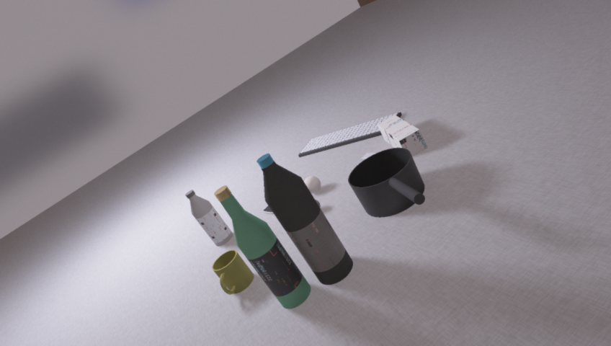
(1) Using depth, how far is the ball at x=313, y=184 from the bottle at x=265, y=253?
(A) 1.7 m
(B) 0.3 m
(C) 0.9 m
(D) 0.5 m
Solution: (D)
(2) Which of the two, the keyboard at x=344, y=136 or the bottle at x=265, y=253, is further from the camera?
(A) the bottle
(B) the keyboard
Solution: (B)
(3) Looking at this photo, would you say the mug at x=233, y=272 is nearer to the camera than pixel x=417, y=94?
(A) Yes
(B) No
Solution: (A)
(4) So which is further, pixel x=401, y=160 or the ball at x=313, y=184?
(A) pixel x=401, y=160
(B) the ball at x=313, y=184
Solution: (B)
(5) What depth does the camera see pixel x=315, y=184 at?
(A) 2.4 m
(B) 0.6 m
(C) 1.2 m
(D) 0.3 m
Solution: (C)
(6) Pixel x=199, y=202 is less than 0.6 m from camera, true?
(A) No
(B) Yes
Solution: (A)
(7) Pixel x=234, y=255 vs pixel x=405, y=124, which is nearer the lens?
(A) pixel x=234, y=255
(B) pixel x=405, y=124
Solution: (A)
